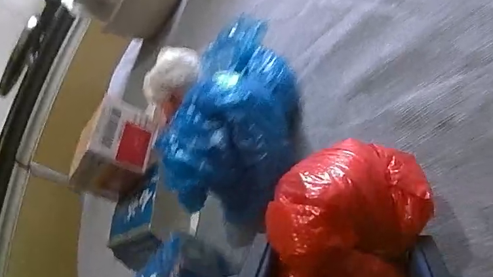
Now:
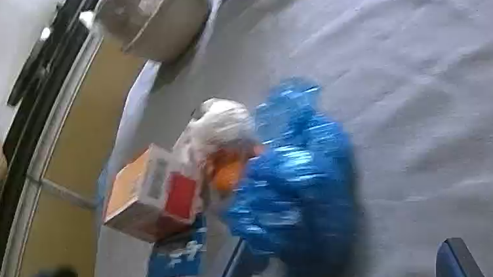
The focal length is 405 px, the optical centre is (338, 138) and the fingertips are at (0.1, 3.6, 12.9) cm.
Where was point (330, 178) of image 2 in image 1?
[259, 99]
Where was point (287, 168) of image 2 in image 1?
[216, 92]
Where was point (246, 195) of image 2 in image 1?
[176, 123]
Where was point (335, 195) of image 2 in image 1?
[265, 117]
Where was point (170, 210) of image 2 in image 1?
[121, 158]
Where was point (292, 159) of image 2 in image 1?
[222, 84]
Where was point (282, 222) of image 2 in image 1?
[206, 146]
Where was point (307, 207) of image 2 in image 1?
[232, 129]
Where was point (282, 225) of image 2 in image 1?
[207, 149]
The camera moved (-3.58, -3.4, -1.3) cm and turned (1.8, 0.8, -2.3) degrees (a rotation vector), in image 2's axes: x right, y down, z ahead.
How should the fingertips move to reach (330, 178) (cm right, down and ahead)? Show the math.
In image 1: (259, 99)
Lens distortion: small
Without the rotation = (259, 99) rotated by (-1.8, -0.8, 2.3) degrees = (255, 108)
Shift in x = 255 - 330 = -75 px
Pixels from centre = 255 - 338 = -83 px
Depth = (focal length * move right - pixels from centre * move ahead) / shift = (405 * (-3.58) - (-83) * (-1.3)) / (-75) = (-1449.9 - 107.9) / (-75) = -1557.8 / (-75) = 20.8 cm
Right of the camera = (x - centre x) * depth / focal length = (330 - 338) * 20.8 / 405 = -0.4 cm
Down from the camera = (y - centre y) * depth / focal length = (178 - 138) * 20.8 / 405 = 2.1 cm
Offset = (right, down, depth) - fingertips = (-0.4, 2.1, 20.8) - (0.1, 3.6, 12.9) = (-0.5, -1.5, 7.9) cm
Between the fingers? no
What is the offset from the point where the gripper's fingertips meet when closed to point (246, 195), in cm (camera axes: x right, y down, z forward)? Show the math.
In image 1: (176, 123)
Lens distortion: too large to triangulate
Estimated depth ≈ 20.3 cm
Right of the camera = (x - centre x) * depth / focal length = (246 - 338) * 20.3 / 405 = -4.6 cm
Down from the camera = (y - centre y) * depth / focal length = (195 - 138) * 20.3 / 405 = 2.9 cm
Offset = (right, down, depth) - fingertips = (-4.6, 2.9, 20.3) - (0.1, 3.6, 12.9) = (-4.7, -0.7, 7.4) cm
Between the fingers? no
